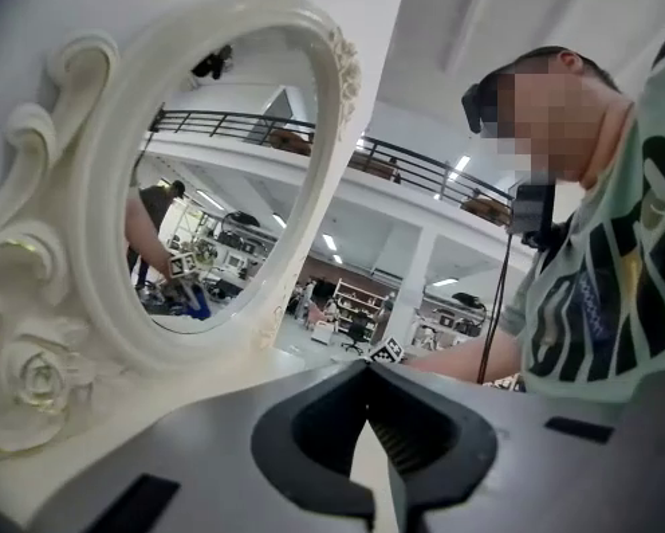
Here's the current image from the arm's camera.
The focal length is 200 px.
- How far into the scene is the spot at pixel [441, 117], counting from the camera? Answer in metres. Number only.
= 3.23
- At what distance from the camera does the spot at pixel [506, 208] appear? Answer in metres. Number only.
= 2.63
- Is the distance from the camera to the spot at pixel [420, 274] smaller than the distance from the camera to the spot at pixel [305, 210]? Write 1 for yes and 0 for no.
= 0
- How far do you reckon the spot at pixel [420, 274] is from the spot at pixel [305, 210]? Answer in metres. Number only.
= 2.33
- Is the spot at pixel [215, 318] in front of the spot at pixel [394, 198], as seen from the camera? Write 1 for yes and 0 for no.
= 1
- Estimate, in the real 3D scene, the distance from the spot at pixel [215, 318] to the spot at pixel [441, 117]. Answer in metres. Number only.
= 4.93
